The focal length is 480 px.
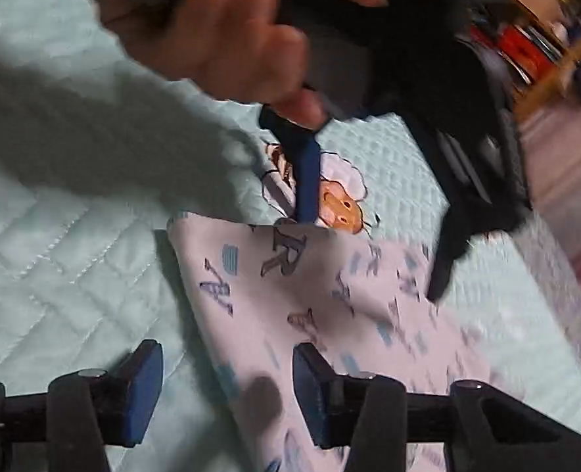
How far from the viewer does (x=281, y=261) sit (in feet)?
0.77

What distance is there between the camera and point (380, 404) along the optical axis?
0.08 meters

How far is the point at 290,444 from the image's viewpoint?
171 mm

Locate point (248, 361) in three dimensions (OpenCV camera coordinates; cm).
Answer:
(-1.6, 4.8, 18.4)

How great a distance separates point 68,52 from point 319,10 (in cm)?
15.9

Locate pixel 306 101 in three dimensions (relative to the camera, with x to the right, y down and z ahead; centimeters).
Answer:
(0.7, -5.2, 18.5)

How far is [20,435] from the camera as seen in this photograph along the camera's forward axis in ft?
0.25

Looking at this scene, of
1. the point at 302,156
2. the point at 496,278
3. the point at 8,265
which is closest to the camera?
the point at 8,265

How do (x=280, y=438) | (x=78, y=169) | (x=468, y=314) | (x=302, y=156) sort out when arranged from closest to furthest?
1. (x=280, y=438)
2. (x=78, y=169)
3. (x=302, y=156)
4. (x=468, y=314)

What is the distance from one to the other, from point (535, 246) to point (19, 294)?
1128mm

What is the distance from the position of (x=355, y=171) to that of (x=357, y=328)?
0.21 m

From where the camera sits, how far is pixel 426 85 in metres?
0.18

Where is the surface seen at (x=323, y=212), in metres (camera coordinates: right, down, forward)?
(0.023, -0.016, 0.334)

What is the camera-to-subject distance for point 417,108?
19.1cm

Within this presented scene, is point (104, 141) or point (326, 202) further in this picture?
point (326, 202)

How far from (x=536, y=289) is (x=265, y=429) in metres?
0.72

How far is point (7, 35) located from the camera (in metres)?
0.21

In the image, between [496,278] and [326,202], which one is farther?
[496,278]

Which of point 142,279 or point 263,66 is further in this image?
point 142,279

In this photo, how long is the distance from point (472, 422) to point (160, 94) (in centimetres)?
26.1

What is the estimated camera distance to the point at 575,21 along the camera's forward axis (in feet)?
6.06

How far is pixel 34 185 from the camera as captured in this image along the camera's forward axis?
17.4 centimetres

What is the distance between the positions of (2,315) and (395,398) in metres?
0.12
